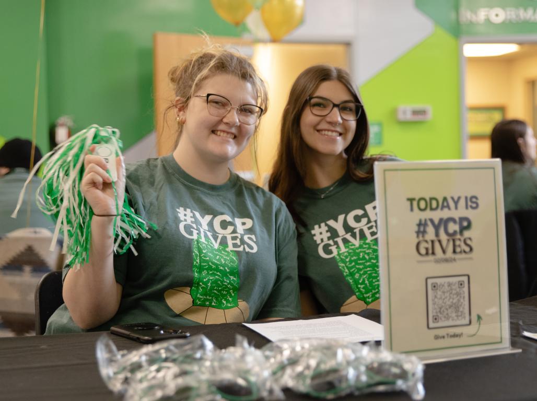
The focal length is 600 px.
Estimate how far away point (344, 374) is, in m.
0.705
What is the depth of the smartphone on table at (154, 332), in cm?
100.6
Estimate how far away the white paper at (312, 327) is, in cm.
107.0
